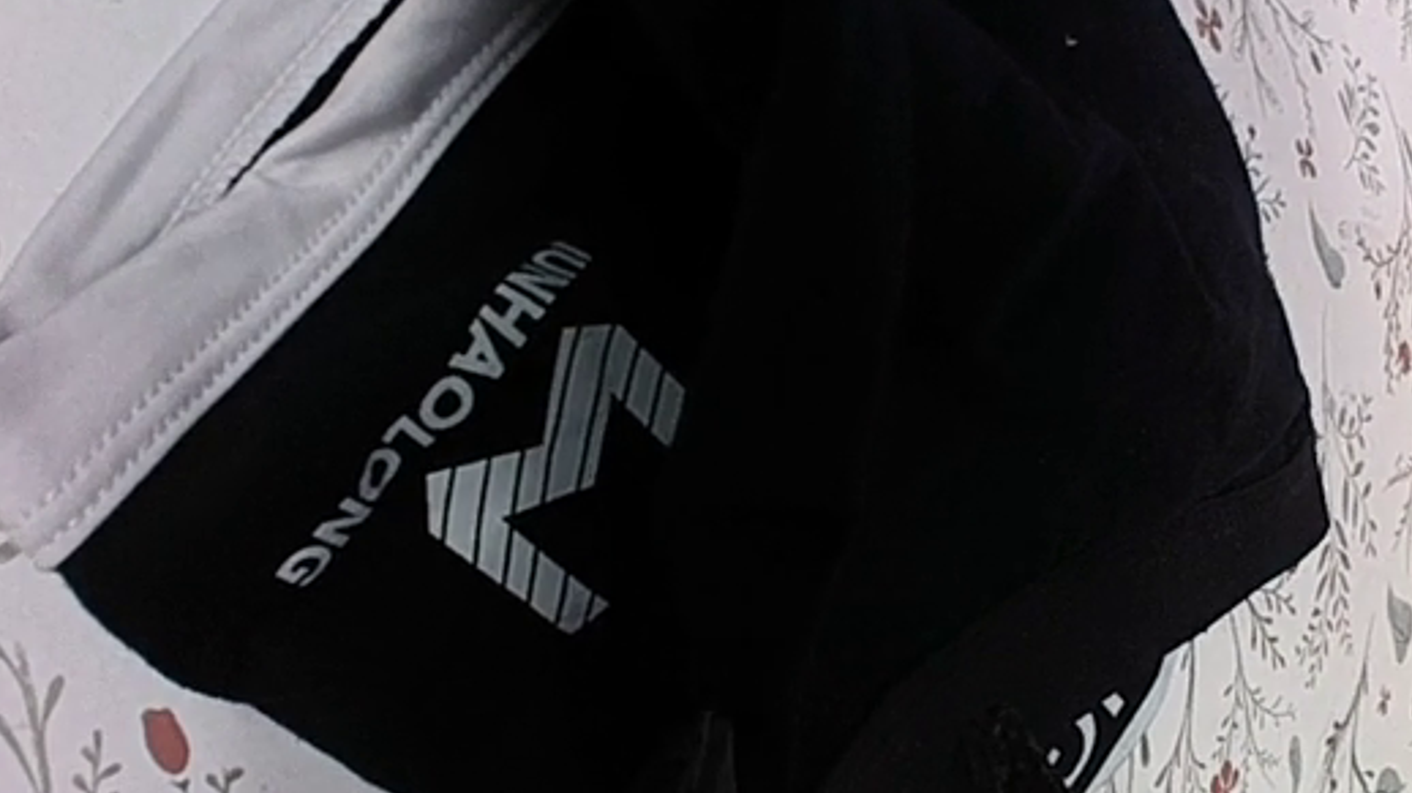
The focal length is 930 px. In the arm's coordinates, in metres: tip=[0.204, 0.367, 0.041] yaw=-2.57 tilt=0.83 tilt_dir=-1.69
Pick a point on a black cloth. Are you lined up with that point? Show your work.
Black cloth: pixel (1067, 434)
Where the gripper would land if it went straight down: (751, 701)
Gap right in the picture ≈ 0.051 m
Gap up in the picture ≈ 0.034 m
Picture right, in the arm's axes = (cos(yaw), sin(yaw)) = (cos(-2.57), sin(-2.57)) = (-0.841, -0.541)
Picture up, in the arm's axes = (-sin(yaw), cos(yaw)) = (0.541, -0.841)
Move = gap right * picture right + gap up * picture up = 0.051 * (-0.841, -0.541) + 0.034 * (0.541, -0.841) = (-0.024, -0.056) m
Goal = tip + move = (0.204, 0.367) + (-0.024, -0.056) = (0.180, 0.311) m
Distance to move = sqrt((-0.024)^2 + (-0.056)^2) = 0.061 m
Lined up (within 0.02 m)? 0.061 >= 0.02, so no
